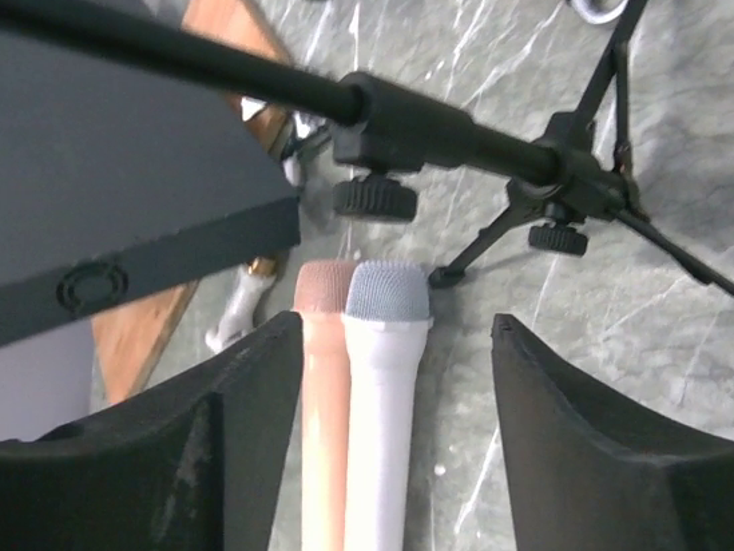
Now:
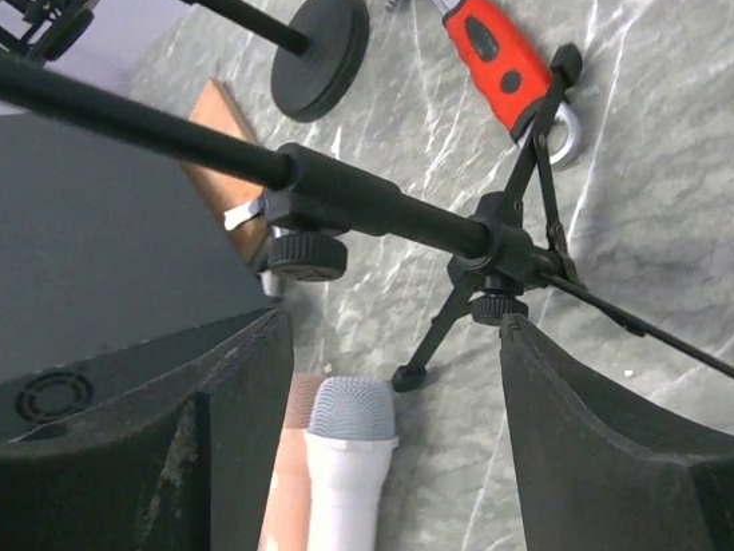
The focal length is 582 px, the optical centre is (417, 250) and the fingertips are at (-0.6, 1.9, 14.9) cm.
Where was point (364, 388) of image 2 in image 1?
[398, 273]
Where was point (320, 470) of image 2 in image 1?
[358, 351]
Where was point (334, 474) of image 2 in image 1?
[373, 353]
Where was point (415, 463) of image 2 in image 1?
[450, 342]
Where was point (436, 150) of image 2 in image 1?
[465, 25]
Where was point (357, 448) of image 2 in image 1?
[395, 329]
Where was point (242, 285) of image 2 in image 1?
[265, 175]
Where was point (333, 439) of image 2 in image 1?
[371, 321]
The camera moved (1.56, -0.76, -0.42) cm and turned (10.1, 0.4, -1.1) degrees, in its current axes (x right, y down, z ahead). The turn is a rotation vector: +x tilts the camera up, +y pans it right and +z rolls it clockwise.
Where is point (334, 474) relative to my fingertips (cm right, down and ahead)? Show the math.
Match in image 1: (373, 353)
Lens distortion: small
With the camera's turn undone = (373, 353) rotated by (-10.1, -0.4, 1.1) degrees = (364, 463)
Disparity in x = 364 - 334 = 30 px
Pixels from centre = 364 - 417 = -53 px
Depth = (focal length * move right - pixels from centre * move ahead) / disparity = (582 * 1.56 - (-53) * (-0.42)) / 30 = (907.92 - 22.26) / 30 = 885.66 / 30 = 29.5 cm
Right of the camera = (x - centre x) * depth / focal length = (334 - 417) * 29.5 / 582 = -4.2 cm
Down from the camera = (y - centre y) * depth / focal length = (474 - 250) * 29.5 / 582 = 11.4 cm
Offset = (right, down, depth) - fingertips = (-4.2, 11.4, 29.5) - (-0.6, 1.9, 14.9) = (-3.6, 9.5, 14.6) cm
Between the fingers? no
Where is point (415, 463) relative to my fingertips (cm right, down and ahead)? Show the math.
Match in image 1: (450, 342)
Lens distortion: small
With the camera's turn undone = (450, 342) rotated by (-10.1, -0.4, 1.1) degrees = (444, 452)
Disparity in x = 444 - 415 = 29 px
Pixels from centre = 444 - 417 = 27 px
Depth = (focal length * move right - pixels from centre * move ahead) / disparity = (582 * 1.56 - 27 * (-0.42)) / 29 = (907.92 - (-11.34)) / 29 = 919.26 / 29 = 31.7 cm
Right of the camera = (x - centre x) * depth / focal length = (415 - 417) * 31.7 / 582 = -0.1 cm
Down from the camera = (y - centre y) * depth / focal length = (463 - 250) * 31.7 / 582 = 11.6 cm
Offset = (right, down, depth) - fingertips = (-0.1, 11.6, 31.7) - (-0.6, 1.9, 14.9) = (0.5, 9.7, 16.8) cm
Between the fingers? no
